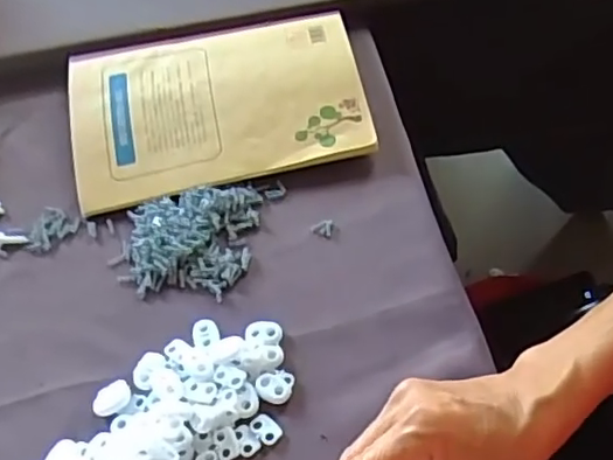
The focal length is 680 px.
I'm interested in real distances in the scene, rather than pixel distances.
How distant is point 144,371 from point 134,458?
0.186ft

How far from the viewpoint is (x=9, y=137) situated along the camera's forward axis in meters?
0.569

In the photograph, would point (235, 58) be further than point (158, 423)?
Yes

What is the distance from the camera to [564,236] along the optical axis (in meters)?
1.027

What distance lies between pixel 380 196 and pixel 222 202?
0.355 feet

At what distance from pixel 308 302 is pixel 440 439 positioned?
0.165 m

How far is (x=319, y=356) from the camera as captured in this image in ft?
1.375

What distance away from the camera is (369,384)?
0.404 m

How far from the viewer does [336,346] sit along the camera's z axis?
0.422 meters

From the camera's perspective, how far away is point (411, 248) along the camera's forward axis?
45.2 centimetres

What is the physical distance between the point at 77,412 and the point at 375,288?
7.52 inches

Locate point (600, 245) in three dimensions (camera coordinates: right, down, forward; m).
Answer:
(0.472, 0.024, 1.026)

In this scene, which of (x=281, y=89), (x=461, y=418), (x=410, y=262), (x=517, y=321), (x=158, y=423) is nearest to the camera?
(x=461, y=418)

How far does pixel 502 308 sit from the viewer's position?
0.930 meters

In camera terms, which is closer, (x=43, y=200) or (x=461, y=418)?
(x=461, y=418)

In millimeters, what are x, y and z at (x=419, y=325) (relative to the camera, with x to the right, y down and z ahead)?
(72, 60, 421)

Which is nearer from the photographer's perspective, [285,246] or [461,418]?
[461,418]

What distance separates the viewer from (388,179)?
48.0 cm

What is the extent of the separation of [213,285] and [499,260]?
0.664 m

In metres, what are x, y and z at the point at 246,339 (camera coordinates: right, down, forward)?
(-0.035, 0.068, 0.427)

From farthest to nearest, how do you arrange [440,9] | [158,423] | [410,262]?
[440,9] > [410,262] > [158,423]

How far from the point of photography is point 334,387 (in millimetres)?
407

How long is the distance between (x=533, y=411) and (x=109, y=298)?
0.286 metres
